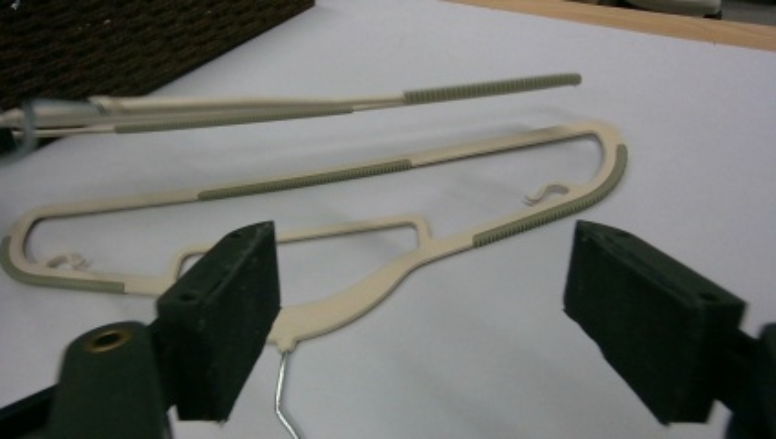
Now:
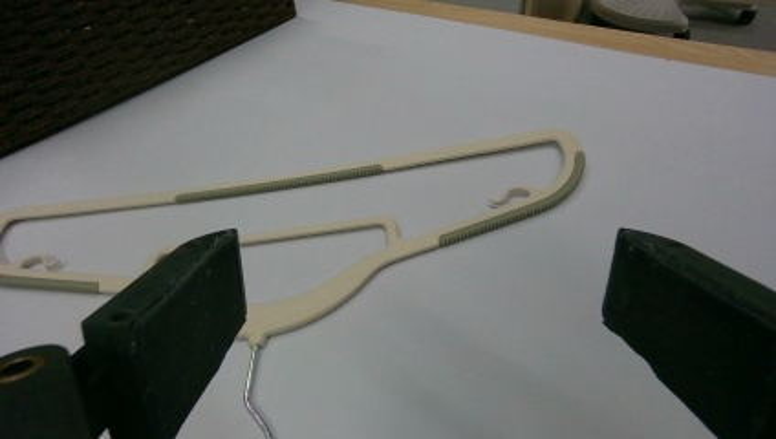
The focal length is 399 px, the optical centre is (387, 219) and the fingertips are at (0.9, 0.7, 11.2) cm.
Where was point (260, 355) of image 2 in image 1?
[290, 361]
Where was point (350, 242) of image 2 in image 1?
[380, 241]
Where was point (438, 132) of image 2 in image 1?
[468, 125]
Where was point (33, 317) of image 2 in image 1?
[62, 317]
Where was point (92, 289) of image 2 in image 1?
[118, 290]
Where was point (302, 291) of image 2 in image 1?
[332, 293]
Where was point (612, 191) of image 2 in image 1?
[658, 187]
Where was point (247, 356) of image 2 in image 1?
[277, 362]
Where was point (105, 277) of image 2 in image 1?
[131, 276]
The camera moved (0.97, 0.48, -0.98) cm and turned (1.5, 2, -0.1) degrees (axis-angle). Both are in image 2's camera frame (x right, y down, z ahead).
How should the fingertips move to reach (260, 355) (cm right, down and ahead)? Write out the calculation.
Match in image 1: (290, 361)
Lens distortion: small
With the camera's turn undone = (290, 361) rotated by (-1.5, -2, 0.1) degrees = (274, 374)
Shift in y = 374 - 355 = 19 px
Pixels from centre = 374 - 219 = 155 px
Depth = (focal length * move down - pixels from centre * move ahead) / shift = (399 * 0.48 - 155 * (-0.98)) / 19 = (191.52 - (-151.9)) / 19 = 343.42 / 19 = 18.1 cm
Right of the camera = (x - centre x) * depth / focal length = (260 - 387) * 18.1 / 399 = -5.8 cm
Down from the camera = (y - centre y) * depth / focal length = (355 - 219) * 18.1 / 399 = 6.2 cm
From the fingertips = (right, down, depth) - fingertips = (-5.8, 6.2, 18.1) - (0.9, 0.7, 11.2) = (-6.7, 5.5, 6.9) cm
Is that point where the fingertips would close? no
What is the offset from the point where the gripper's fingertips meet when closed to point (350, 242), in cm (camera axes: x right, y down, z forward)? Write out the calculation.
Match in image 1: (380, 241)
Lens distortion: small
With the camera's turn undone = (380, 241) rotated by (-1.5, -2, 0.1) degrees = (366, 252)
Shift in x = 366 - 350 = 16 px
Pixels from centre = 366 - 387 = -21 px
Depth = (focal length * move right - pixels from centre * move ahead) / shift = (399 * 0.97 - (-21) * (-0.98)) / 16 = (387.03 - 20.58) / 16 = 366.45 / 16 = 22.9 cm
Right of the camera = (x - centre x) * depth / focal length = (350 - 387) * 22.9 / 399 = -2.1 cm
Down from the camera = (y - centre y) * depth / focal length = (242 - 219) * 22.9 / 399 = 1.3 cm
From the fingertips = (right, down, depth) - fingertips = (-2.1, 1.3, 22.9) - (0.9, 0.7, 11.2) = (-3.0, 0.6, 11.7) cm
Is that point where the fingertips would close? no
